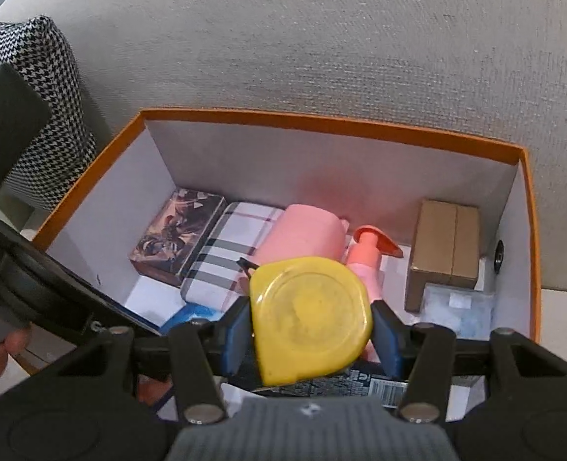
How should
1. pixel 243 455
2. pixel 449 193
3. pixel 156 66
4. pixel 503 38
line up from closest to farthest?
pixel 243 455 → pixel 503 38 → pixel 449 193 → pixel 156 66

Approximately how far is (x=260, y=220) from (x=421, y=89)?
0.160 metres

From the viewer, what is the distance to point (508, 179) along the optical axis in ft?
0.628

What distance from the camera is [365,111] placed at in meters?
0.228

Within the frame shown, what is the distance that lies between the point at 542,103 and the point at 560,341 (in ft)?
0.552

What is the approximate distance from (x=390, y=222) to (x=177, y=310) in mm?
179

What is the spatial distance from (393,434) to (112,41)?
0.358 metres

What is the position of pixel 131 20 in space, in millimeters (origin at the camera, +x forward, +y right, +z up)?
(267, -136, 180)

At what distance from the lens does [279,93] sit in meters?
0.247

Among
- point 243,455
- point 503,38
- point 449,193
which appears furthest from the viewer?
point 449,193

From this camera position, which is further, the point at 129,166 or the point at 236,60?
the point at 129,166

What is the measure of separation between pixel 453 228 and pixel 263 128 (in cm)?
14.0

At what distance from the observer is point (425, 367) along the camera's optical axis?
7.2 cm

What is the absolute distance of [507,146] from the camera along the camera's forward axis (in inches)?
7.08

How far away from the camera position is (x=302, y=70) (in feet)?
0.760

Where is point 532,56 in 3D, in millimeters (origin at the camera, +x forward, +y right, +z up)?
(164, 144, 102)

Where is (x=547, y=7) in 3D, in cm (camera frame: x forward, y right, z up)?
(14.5, 15.1, 13.0)

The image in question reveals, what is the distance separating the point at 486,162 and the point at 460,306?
8.6 centimetres

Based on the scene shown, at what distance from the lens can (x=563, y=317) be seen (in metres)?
0.218

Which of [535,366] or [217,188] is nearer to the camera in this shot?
[535,366]

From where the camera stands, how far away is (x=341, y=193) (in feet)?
0.860

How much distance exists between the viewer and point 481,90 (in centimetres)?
18.9

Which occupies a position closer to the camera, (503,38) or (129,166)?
(503,38)
